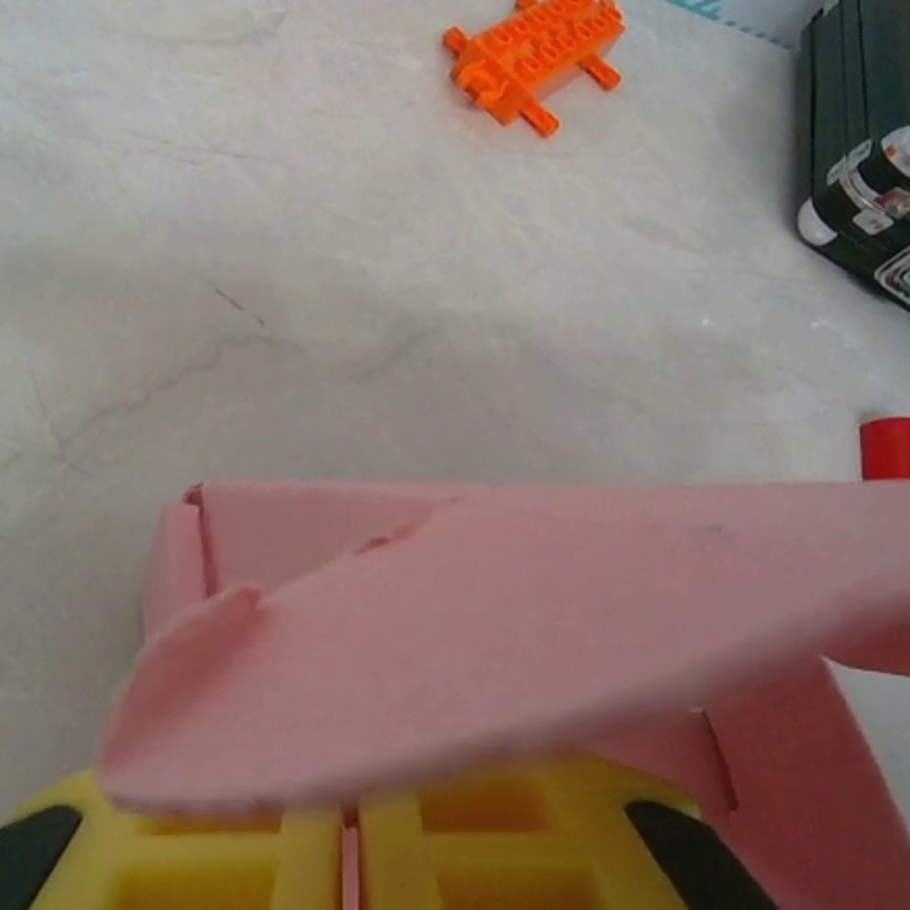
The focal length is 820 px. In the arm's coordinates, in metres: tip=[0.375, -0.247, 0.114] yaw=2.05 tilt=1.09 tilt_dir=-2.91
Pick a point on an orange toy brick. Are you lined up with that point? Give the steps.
Orange toy brick: pixel (557, 36)
Going straight down, the gripper lands at: (157, 820)
Offset right in the image ≈ 0.122 m
Offset up in the image ≈ 0.288 m
Image right, in the arm's axes = (cos(yaw), sin(yaw)) = (cos(2.05), sin(2.05)) = (-0.461, 0.887)
Image up, in the arm's axes = (-sin(yaw), cos(yaw)) = (-0.887, -0.461)
Move = offset right · image right + offset up · image up = 0.122 · (-0.461, 0.887) + 0.288 · (-0.887, -0.461) = (-0.312, -0.025) m
Target = tip + move = (0.375, -0.247) + (-0.312, -0.025) = (0.063, -0.272) m
Length of the move = √((-0.312)² + (-0.025)²) = 0.313 m
Lined up (within 0.02 m)? 0.313 ≥ 0.02, so no
